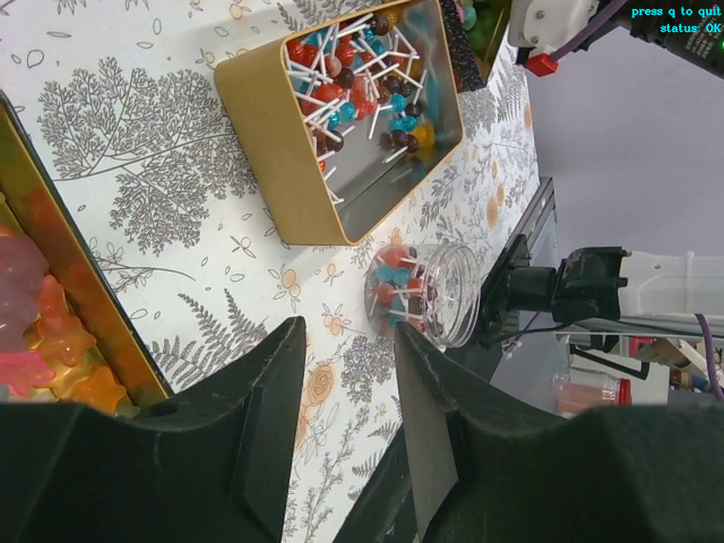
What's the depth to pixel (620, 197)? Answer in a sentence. That's 75.9 centimetres.
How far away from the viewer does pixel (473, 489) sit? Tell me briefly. 5.4 centimetres from the camera.
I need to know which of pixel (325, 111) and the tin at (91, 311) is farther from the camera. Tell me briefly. Looks like pixel (325, 111).
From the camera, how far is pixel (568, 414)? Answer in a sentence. It's roughly 94.7 centimetres from the lens.
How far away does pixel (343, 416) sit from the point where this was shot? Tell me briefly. Roughly 33.9 centimetres.
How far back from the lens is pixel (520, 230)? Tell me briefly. Somewhere near 67.7 centimetres.
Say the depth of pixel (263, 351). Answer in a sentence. I'd say 11.0 centimetres.
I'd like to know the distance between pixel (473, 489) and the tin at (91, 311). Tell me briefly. Close to 16.5 centimetres.
